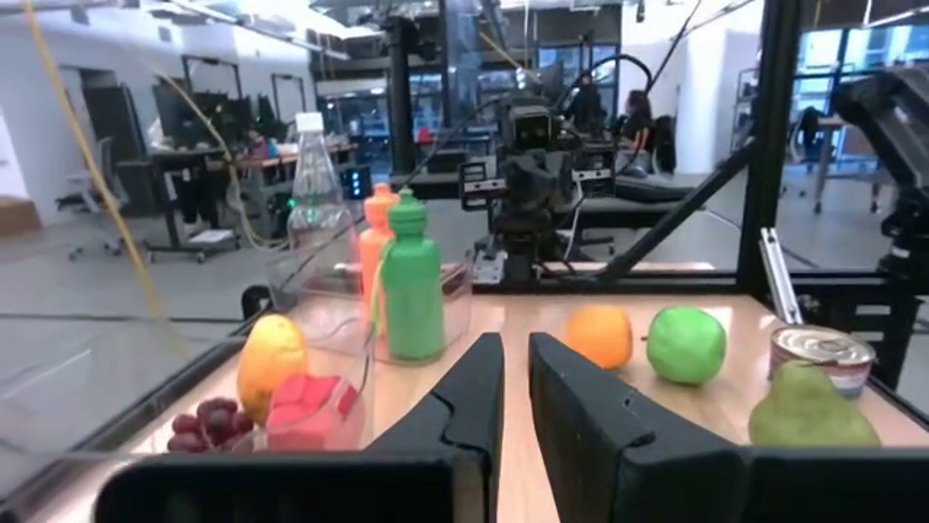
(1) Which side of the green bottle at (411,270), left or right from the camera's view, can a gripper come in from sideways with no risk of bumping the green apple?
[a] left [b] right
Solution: a
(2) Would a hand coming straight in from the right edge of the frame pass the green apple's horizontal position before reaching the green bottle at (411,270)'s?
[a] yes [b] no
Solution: a
